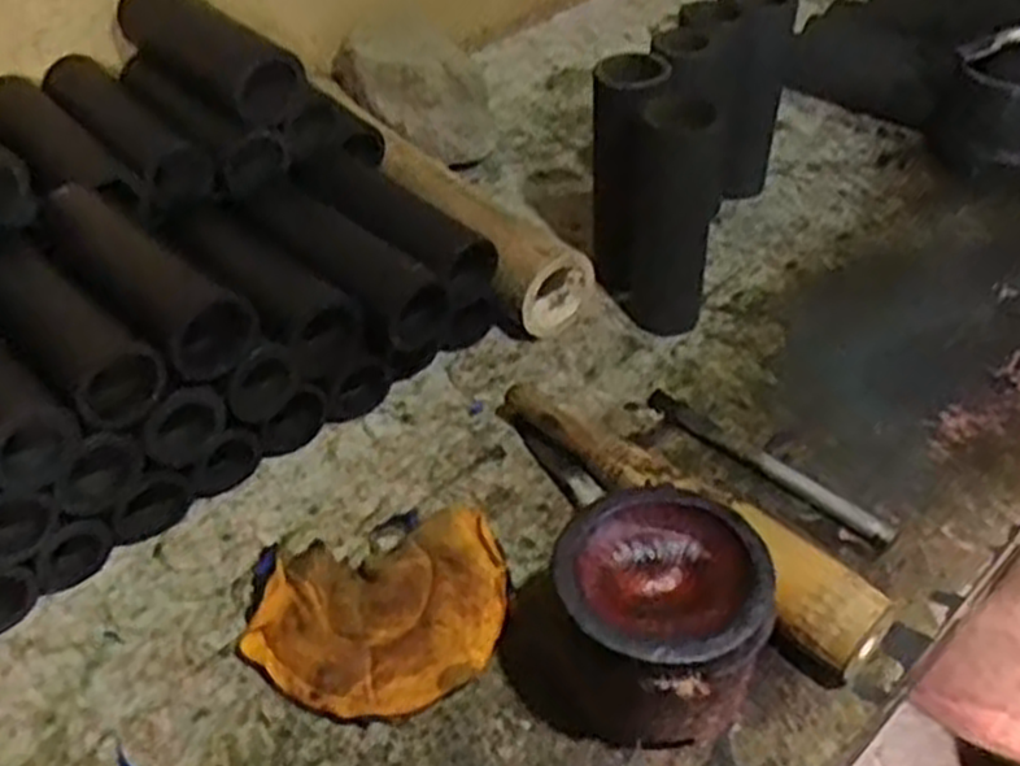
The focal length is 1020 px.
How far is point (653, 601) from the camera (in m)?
0.485
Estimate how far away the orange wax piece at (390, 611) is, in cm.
58.8
